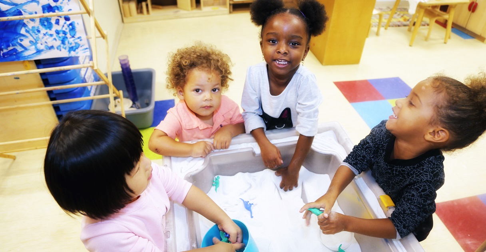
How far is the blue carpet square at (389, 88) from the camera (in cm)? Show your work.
Endpoints: (368, 80), (411, 89)
Actual size ≈ 34.0 cm
Size in pixels = sqrt((411 - 368)^2 + (89 - 80)^2) = 44 px
Focal length ≈ 290 px
Distance = focal length * actual size / size in pixels = 290 * 34.0 / 44 = 224.1 cm
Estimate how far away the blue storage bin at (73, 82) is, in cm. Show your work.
Endpoints: (52, 91), (83, 81)
Actual size ≈ 18.5 cm
Size in pixels = sqrt((83 - 52)^2 + (91 - 81)^2) = 33 px
Distance = focal length * actual size / size in pixels = 290 * 18.5 / 33 = 162.6 cm
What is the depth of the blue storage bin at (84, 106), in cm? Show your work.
Endpoints: (57, 114), (92, 101)
Actual size ≈ 22.5 cm
Size in pixels = sqrt((92 - 57)^2 + (114 - 101)^2) = 37 px
Distance = focal length * actual size / size in pixels = 290 * 22.5 / 37 = 176.4 cm
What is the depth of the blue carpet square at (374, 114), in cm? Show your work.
Endpoints: (352, 106), (392, 106)
Actual size ≈ 27.8 cm
Size in pixels = 392 - 352 = 40 px
Distance = focal length * actual size / size in pixels = 290 * 27.8 / 40 = 201.6 cm
